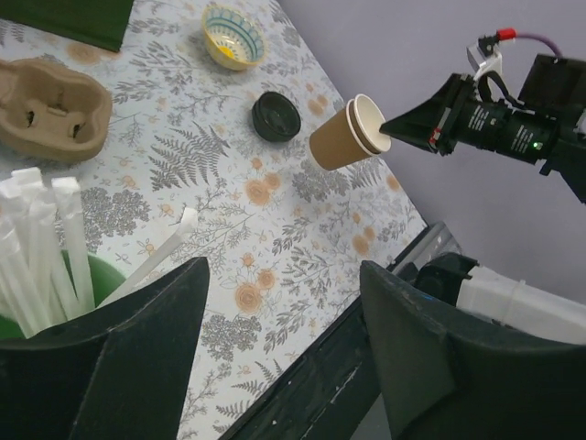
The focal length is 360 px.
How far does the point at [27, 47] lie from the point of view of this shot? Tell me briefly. Roughly 458 mm.
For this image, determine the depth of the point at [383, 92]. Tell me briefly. 804 mm from the camera.
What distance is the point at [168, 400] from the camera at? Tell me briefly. Roughly 101 mm.
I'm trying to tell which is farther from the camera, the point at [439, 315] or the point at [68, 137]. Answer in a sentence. It's the point at [68, 137].
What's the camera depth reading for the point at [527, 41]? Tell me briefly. 608 mm or so.
